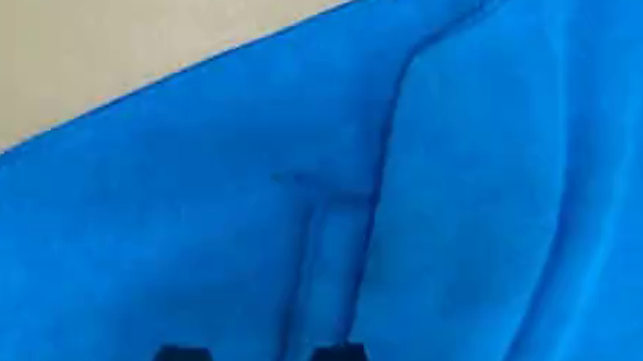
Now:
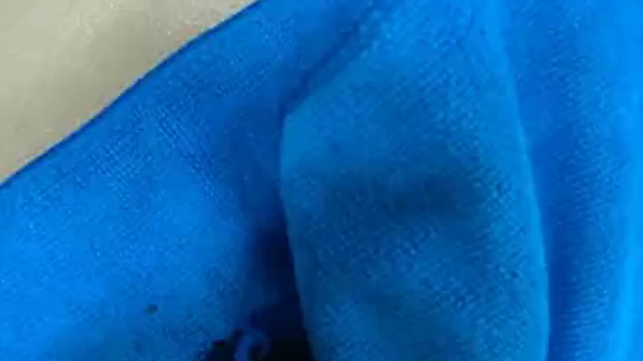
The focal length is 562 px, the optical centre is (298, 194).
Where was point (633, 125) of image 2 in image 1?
[628, 124]
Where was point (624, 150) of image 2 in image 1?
[619, 139]
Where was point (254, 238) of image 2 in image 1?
[364, 141]
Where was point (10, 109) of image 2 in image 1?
[224, 13]
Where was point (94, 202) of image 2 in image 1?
[264, 90]
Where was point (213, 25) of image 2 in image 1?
out of view
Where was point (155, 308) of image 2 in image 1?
[283, 175]
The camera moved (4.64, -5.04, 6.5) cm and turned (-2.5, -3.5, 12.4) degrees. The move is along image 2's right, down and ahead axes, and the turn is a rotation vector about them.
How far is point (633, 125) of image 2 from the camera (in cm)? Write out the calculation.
Match in image 1: (628, 124)
Lens distortion: small
With the camera's turn undone = (628, 124) rotated by (2.5, 3.5, -12.4) degrees = (652, 19)
Shift in y = 19 − 125 = -106 px
Pixels from centre = 19 − 194 = -175 px
Depth = (focal length × move down − pixels from centre × move ahead) ÷ shift = (562 × (-5.04) − (-175) × 6.5) ÷ (-106) = (-2832.48 − (-1137.5)) ÷ (-106) = -1694.98 ÷ (-106) = 16.0 cm
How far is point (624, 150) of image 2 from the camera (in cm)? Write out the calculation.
Match in image 1: (619, 139)
Lens distortion: small
With the camera's turn undone = (619, 139) rotated by (2.5, 3.5, -12.4) degrees = (646, 37)
Shift in y = 37 − 150 = -113 px
Pixels from centre = 37 − 194 = -157 px
Depth = (focal length × move down − pixels from centre × move ahead) ÷ shift = (562 × (-5.04) − (-157) × 6.5) ÷ (-113) = (-2832.48 − (-1020.5)) ÷ (-113) = -1811.98 ÷ (-113) = 16.0 cm
